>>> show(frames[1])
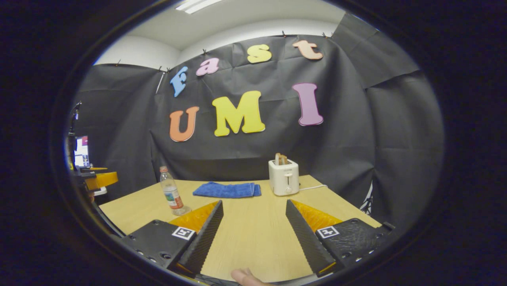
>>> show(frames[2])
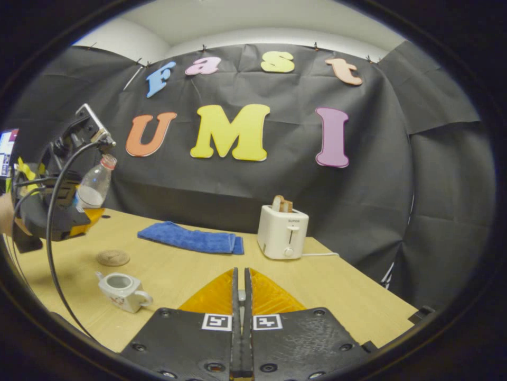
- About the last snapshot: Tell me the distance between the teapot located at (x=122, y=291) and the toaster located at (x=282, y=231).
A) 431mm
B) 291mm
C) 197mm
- A
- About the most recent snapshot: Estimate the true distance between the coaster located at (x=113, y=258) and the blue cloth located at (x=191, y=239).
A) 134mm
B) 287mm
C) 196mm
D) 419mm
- B
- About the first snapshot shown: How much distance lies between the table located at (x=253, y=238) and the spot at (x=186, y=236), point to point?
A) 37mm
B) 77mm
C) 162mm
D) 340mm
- D
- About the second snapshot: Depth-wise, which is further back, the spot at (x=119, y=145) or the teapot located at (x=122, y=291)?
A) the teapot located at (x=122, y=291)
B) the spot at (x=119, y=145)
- B
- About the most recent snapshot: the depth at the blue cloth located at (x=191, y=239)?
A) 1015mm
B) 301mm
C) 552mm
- C
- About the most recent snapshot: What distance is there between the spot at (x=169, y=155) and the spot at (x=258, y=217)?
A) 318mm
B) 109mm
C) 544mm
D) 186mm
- C
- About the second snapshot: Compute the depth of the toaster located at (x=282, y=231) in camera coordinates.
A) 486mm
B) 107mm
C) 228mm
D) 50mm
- A
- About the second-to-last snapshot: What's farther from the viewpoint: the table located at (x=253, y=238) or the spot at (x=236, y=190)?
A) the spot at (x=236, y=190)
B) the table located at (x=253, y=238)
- A
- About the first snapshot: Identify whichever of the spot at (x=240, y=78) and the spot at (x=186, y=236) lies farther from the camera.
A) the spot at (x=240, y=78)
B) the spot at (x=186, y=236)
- A
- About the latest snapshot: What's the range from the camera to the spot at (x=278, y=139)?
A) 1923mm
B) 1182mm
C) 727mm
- C
